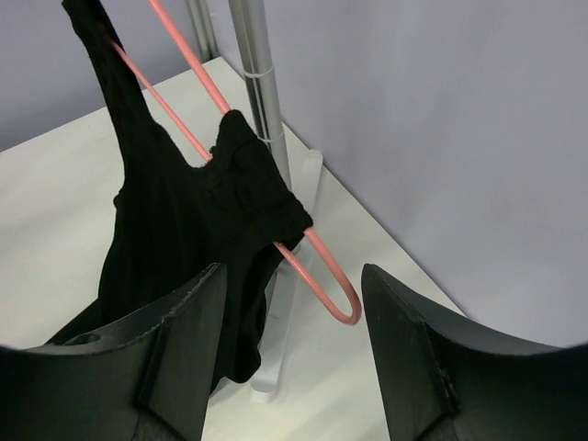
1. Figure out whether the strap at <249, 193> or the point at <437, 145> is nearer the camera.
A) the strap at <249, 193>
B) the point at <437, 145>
A)
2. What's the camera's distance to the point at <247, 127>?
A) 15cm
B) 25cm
A)
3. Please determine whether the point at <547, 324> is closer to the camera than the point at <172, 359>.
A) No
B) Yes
A)
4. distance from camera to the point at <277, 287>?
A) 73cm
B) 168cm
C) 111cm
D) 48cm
D)
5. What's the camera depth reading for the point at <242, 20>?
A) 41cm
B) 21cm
B)
